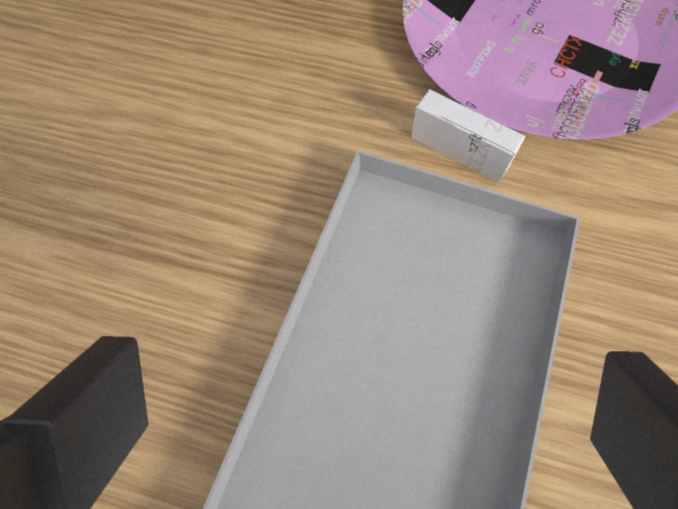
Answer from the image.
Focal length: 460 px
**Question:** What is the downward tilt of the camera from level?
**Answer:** 69°

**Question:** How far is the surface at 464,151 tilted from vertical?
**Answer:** 0°

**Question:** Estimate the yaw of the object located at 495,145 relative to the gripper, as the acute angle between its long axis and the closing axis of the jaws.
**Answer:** 31°

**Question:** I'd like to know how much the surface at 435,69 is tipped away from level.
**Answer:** 21°

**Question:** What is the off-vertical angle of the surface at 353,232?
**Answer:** 90°

